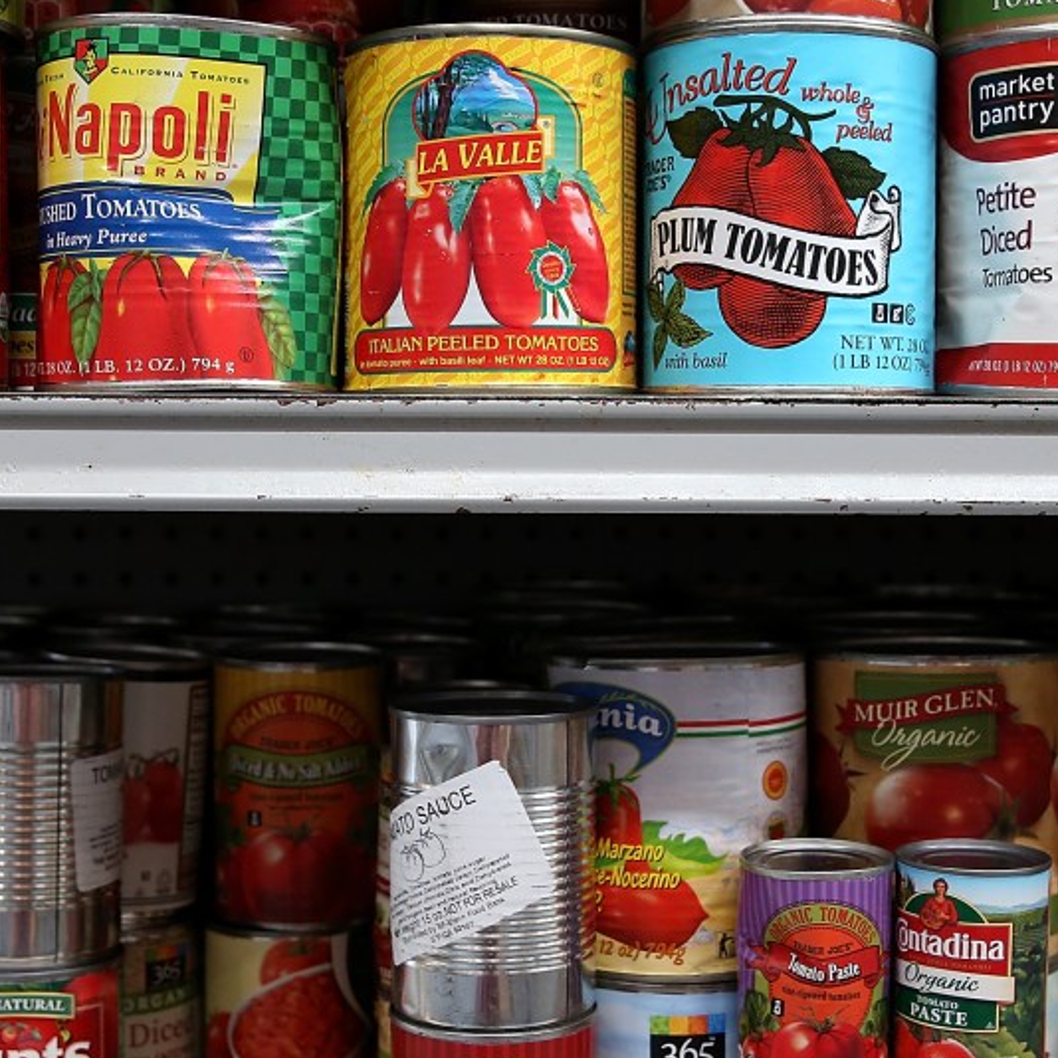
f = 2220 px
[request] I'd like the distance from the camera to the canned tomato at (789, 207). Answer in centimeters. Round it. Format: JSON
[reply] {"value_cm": 71}
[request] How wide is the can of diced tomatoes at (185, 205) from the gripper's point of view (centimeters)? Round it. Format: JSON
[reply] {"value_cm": 9}
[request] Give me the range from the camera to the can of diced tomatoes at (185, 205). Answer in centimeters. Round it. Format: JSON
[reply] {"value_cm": 71}
